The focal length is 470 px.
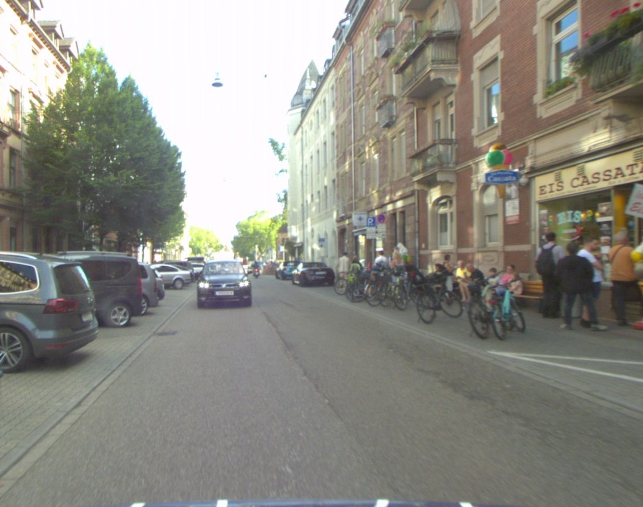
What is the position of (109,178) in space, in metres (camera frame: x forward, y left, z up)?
(24.17, 11.75, 4.16)

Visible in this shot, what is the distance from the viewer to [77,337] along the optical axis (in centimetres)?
628

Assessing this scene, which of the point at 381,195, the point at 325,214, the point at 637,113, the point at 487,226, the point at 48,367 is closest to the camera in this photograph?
the point at 48,367

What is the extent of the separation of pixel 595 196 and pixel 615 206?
1.69 ft

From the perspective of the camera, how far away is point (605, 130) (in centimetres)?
1143

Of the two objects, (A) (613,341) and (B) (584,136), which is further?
(B) (584,136)

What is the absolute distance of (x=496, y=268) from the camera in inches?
610

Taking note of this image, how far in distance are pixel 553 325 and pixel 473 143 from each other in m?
7.33

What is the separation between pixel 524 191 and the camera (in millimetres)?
14190

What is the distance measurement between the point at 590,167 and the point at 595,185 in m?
0.43

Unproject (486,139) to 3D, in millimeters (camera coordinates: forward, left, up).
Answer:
(15986, -4718, 3479)

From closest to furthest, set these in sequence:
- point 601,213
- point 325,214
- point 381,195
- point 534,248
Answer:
point 601,213, point 534,248, point 381,195, point 325,214

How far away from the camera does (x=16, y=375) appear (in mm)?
5653

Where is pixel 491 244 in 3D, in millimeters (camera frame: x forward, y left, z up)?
(16381, -5022, 252)

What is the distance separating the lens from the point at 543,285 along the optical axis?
11.8m

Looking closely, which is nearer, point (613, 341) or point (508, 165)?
point (613, 341)

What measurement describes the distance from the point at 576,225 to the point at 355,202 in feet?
62.6

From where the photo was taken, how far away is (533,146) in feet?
45.1

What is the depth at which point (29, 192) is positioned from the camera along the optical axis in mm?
22430

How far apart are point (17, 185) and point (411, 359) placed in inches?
1008

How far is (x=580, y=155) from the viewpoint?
12153 millimetres

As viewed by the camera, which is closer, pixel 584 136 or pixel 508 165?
pixel 584 136

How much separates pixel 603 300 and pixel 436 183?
8.99 m
